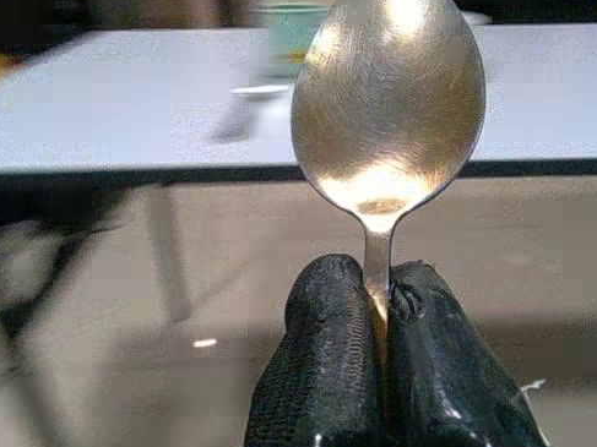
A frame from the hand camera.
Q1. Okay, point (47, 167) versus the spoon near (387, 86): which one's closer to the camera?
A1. The spoon near (387, 86) is closer to the camera.

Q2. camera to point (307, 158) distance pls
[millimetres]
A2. The camera is 119 millimetres from point (307, 158).

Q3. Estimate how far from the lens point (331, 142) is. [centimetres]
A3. The depth is 12 centimetres.

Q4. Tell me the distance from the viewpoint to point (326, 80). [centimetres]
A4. About 12 centimetres.

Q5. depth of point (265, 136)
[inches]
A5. Point (265, 136) sits about 17 inches away.

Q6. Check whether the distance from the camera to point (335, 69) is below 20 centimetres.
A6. yes

